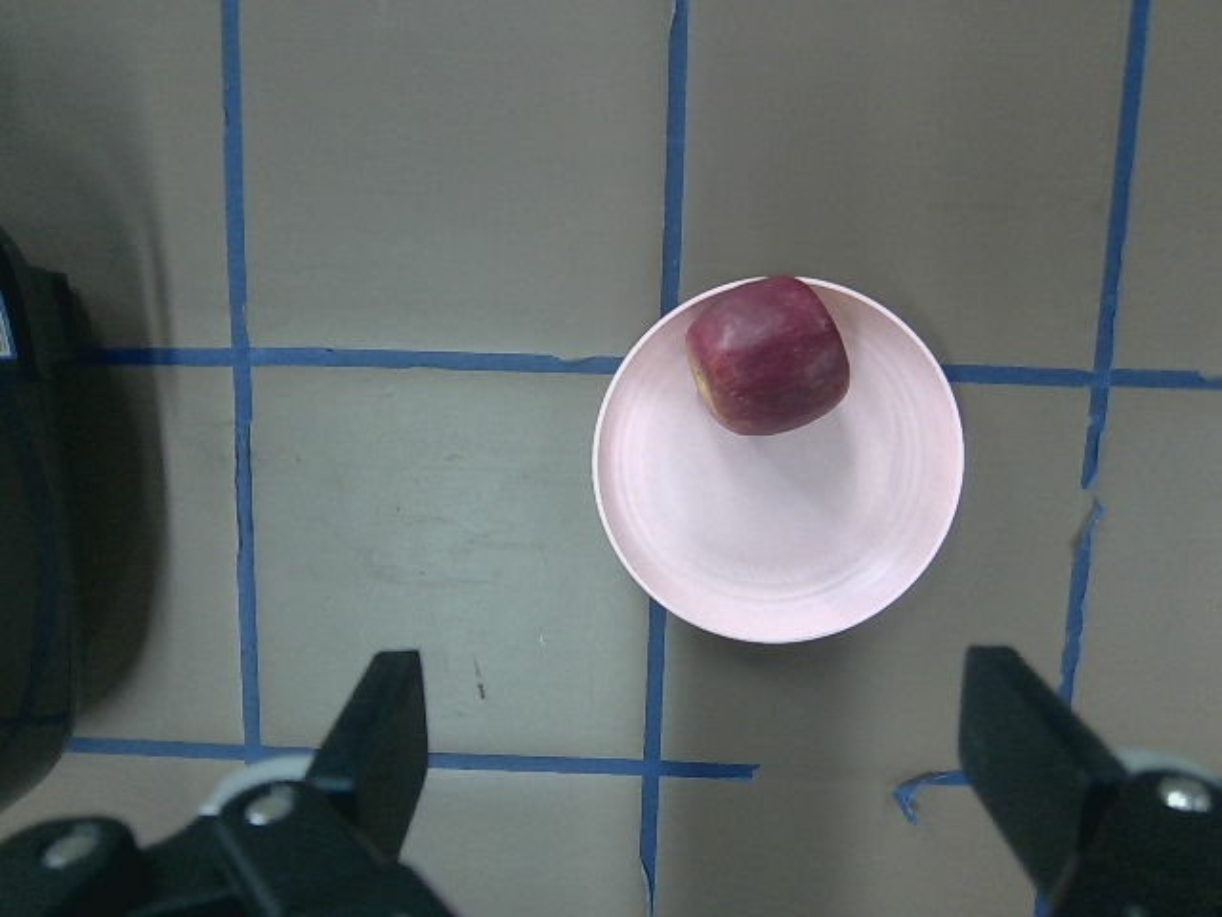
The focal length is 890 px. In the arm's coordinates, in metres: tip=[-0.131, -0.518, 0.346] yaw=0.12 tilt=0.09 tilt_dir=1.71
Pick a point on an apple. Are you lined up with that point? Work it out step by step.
Apple: at (766, 348)
Where the gripper would land: (663, 455)
Gap right in the image ≈ 0.047 m
Gap up in the image ≈ 0.058 m
Image right, in the arm's axes = (cos(yaw), sin(yaw)) = (cos(0.12), sin(0.12)) = (0.993, 0.120)
Image up, in the arm's axes = (-sin(yaw), cos(yaw)) = (-0.120, 0.993)
Move = gap right × image right + gap up × image up = 0.047 × (0.993, 0.120) + 0.058 × (-0.120, 0.993) = (0.040, 0.063) m
Target = tip + move = (-0.131, -0.518) + (0.040, 0.063) = (-0.091, -0.455) m
Distance to move = √(0.040² + 0.063²) = 0.075 m
Lined up (within 0.02 m)? 0.075 ≥ 0.02, so no
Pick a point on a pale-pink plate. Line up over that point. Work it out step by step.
Pale-pink plate: at (774, 539)
Where the gripper would land: (663, 455)
Gap right in the image ≈ 0.062 m
Gap up in the image ≈ -0.049 m
Image right, in the arm's axes = (cos(yaw), sin(yaw)) = (cos(0.12), sin(0.12)) = (0.993, 0.120)
Image up, in the arm's axes = (-sin(yaw), cos(yaw)) = (-0.120, 0.993)
Move = gap right × image right + gap up × image up = 0.062 × (0.993, 0.120) + (-0.049) × (-0.120, 0.993) = (0.067, -0.041) m
Target = tip + move = (-0.131, -0.518) + (0.067, -0.041) = (-0.064, -0.559) m
Distance to move = √(0.067² + (-0.041)²) = 0.079 m
Lined up to begin with (within 0.02 m)? 0.079 ≥ 0.02, so no
